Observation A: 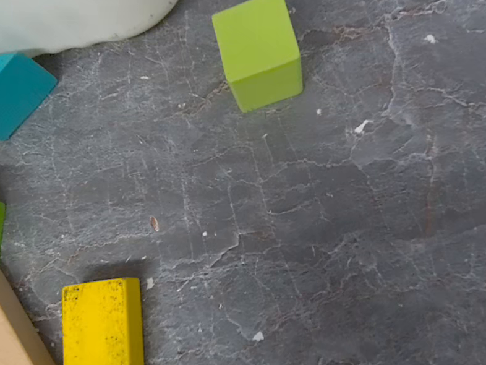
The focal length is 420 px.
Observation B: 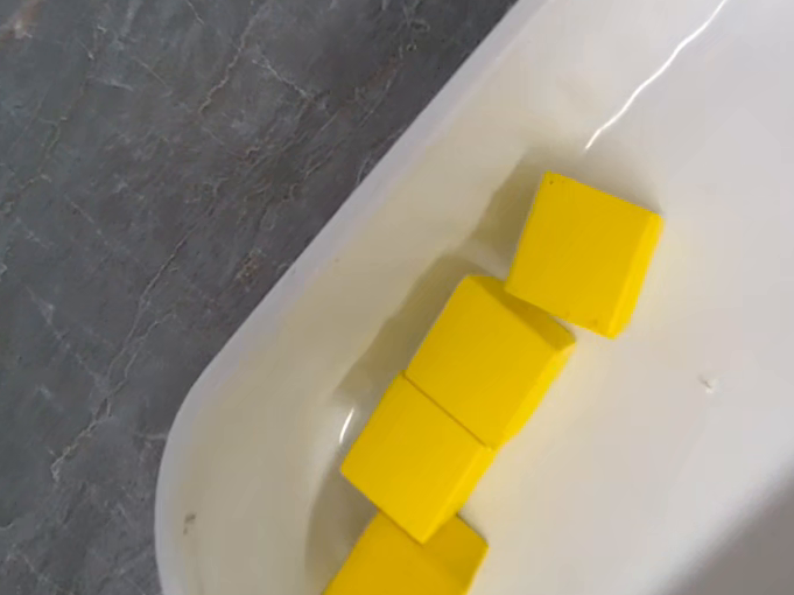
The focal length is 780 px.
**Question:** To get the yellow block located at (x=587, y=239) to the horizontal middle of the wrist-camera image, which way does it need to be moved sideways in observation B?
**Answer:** left

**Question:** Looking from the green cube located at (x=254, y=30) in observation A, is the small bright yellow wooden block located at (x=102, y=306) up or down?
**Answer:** down

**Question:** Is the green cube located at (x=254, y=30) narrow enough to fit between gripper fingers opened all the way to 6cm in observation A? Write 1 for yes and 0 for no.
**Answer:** 1

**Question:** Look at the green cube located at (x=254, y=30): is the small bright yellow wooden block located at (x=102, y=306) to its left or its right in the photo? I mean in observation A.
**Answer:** left

